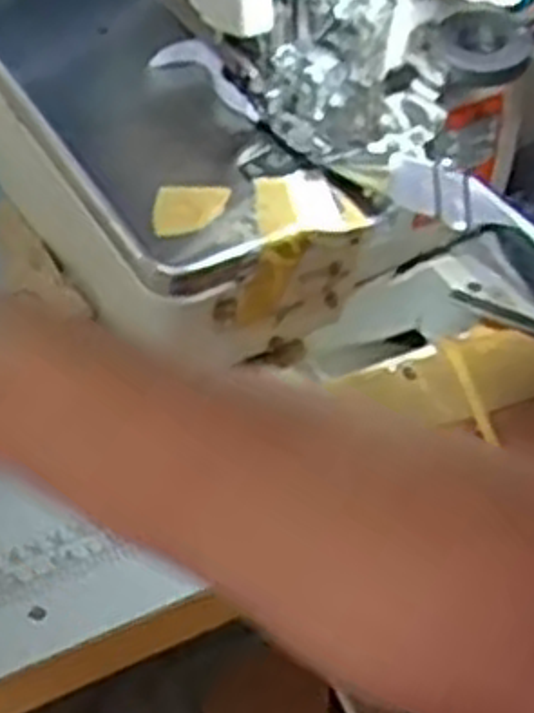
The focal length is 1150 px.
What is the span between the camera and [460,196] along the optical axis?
18.45 inches

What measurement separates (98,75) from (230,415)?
0.876ft

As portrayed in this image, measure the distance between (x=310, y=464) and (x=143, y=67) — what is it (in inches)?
11.08

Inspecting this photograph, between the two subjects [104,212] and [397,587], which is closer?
[397,587]

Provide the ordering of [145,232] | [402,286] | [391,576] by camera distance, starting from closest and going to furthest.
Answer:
[391,576], [145,232], [402,286]

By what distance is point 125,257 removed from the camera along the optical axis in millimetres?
490

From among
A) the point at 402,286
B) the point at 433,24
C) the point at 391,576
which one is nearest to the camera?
the point at 391,576

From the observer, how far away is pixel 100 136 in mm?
527

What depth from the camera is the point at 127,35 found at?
0.567 m

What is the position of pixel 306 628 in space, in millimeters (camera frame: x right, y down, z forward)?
(12, 86, 370)

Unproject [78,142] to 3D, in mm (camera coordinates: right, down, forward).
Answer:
(-84, -96, 511)

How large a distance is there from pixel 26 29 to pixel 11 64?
25 millimetres

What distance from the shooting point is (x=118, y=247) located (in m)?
0.493

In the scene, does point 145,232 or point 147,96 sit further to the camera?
point 147,96

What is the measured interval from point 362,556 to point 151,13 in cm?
31.8

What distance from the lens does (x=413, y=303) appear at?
63.5cm

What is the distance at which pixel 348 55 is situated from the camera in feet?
1.721

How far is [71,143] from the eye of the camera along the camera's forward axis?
511 mm

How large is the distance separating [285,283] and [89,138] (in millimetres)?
111

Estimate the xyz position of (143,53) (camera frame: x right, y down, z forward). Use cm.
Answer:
(-6.0, -14.9, 56.1)

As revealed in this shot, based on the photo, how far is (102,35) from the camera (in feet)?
1.866

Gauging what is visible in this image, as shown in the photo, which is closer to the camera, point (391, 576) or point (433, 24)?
point (391, 576)

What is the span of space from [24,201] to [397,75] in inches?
7.70
